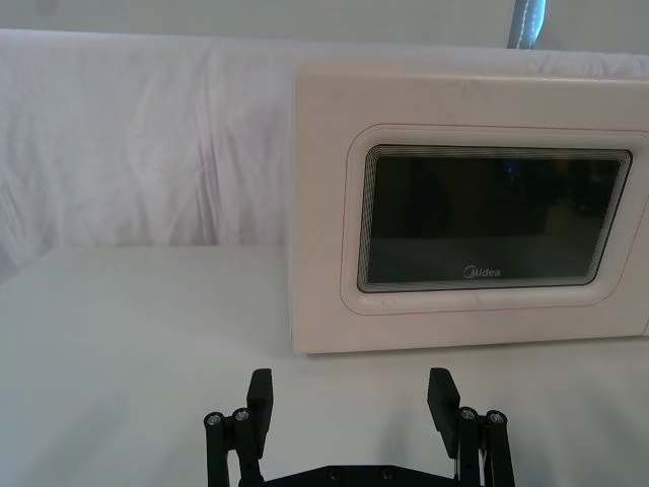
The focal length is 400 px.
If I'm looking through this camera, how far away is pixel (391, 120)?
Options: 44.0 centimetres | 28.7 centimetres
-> 28.7 centimetres
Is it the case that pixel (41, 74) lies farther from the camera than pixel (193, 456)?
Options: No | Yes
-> Yes
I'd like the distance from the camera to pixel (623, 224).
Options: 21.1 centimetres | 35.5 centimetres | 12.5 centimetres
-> 35.5 centimetres
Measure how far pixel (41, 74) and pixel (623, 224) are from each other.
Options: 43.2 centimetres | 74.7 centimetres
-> 74.7 centimetres
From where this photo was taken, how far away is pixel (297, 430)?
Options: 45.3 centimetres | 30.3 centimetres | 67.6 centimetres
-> 30.3 centimetres
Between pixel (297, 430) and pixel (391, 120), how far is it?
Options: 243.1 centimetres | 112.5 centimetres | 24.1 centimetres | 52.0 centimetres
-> 24.1 centimetres
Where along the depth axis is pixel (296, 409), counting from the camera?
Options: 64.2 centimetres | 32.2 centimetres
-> 32.2 centimetres
